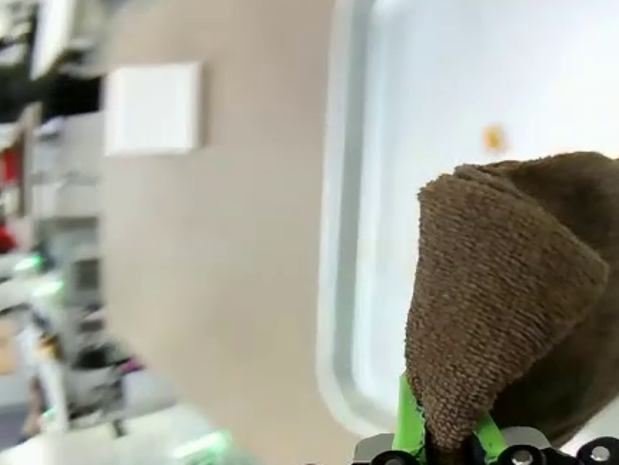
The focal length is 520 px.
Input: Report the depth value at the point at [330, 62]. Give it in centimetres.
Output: 42.6
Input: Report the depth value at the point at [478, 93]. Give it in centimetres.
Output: 31.2
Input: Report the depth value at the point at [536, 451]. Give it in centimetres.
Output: 9.0
